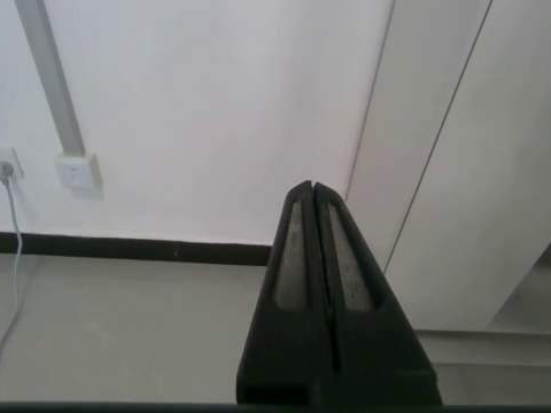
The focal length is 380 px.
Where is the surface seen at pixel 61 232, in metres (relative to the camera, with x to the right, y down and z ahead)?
(-0.435, 0.052, 0.755)

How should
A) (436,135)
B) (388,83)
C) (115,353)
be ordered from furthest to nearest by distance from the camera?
(115,353)
(388,83)
(436,135)

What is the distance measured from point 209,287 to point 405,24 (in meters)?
0.582

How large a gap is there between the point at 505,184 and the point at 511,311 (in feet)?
1.163

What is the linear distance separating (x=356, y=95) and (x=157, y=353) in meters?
0.566

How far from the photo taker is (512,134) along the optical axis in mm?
387

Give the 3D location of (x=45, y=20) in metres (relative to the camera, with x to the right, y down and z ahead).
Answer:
(-0.327, -0.265, 0.530)

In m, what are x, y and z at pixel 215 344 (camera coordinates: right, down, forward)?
(-0.113, 0.257, 0.689)

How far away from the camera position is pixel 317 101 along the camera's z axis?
1.998 feet

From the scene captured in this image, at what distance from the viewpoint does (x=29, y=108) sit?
23.80 inches

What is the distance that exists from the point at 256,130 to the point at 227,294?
0.341 m

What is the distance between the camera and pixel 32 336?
2.196ft

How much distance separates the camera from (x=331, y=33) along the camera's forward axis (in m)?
0.552

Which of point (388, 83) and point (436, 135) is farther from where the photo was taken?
point (388, 83)

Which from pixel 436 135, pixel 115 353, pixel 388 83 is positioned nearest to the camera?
pixel 436 135

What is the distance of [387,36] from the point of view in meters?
0.535

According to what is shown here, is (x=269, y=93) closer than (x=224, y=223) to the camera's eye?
Yes

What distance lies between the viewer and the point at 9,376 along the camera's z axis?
0.620 metres

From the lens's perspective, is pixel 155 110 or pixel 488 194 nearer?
pixel 488 194

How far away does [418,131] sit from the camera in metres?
0.424

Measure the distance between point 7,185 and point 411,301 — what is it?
0.727 meters

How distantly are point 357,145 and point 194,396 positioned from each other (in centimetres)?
50.9

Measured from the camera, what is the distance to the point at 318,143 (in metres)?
0.652
